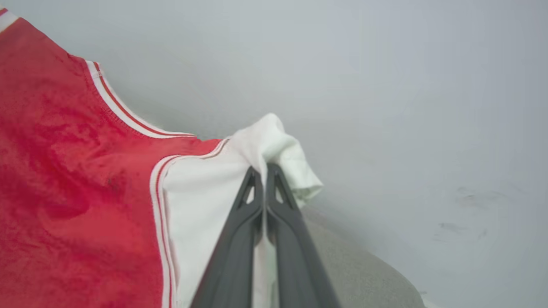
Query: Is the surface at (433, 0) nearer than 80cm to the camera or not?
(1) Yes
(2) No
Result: 1
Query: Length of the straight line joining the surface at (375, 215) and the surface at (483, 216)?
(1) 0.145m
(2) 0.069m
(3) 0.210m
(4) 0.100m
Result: 3
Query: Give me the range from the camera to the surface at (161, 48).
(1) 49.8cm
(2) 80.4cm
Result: 1
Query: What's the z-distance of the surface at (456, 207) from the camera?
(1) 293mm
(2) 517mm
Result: 2
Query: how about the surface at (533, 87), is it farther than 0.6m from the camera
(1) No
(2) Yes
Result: 1
